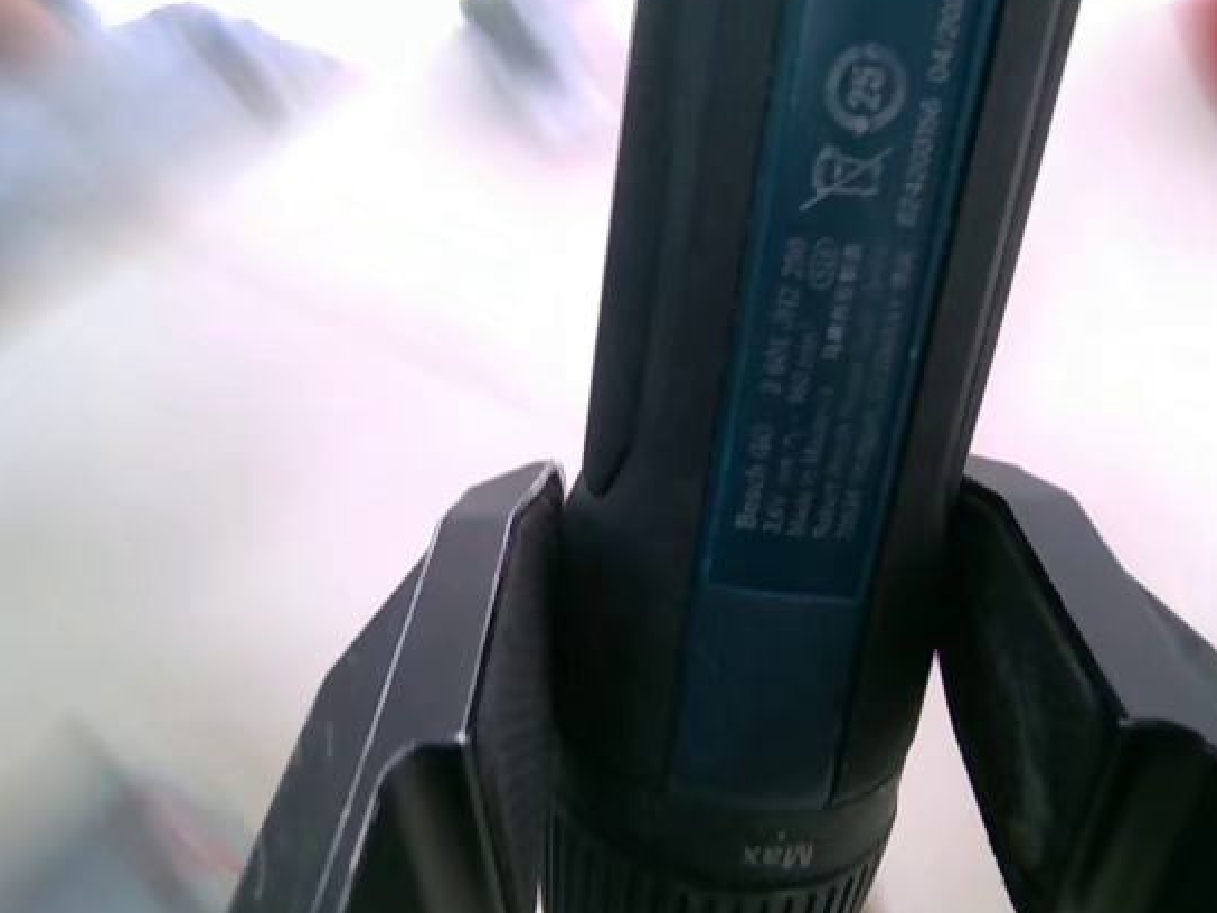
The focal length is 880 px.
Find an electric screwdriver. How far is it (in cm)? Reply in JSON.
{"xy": [844, 63], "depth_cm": 6.0}
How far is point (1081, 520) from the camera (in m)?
0.069
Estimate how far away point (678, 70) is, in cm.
6.3
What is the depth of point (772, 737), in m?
0.076
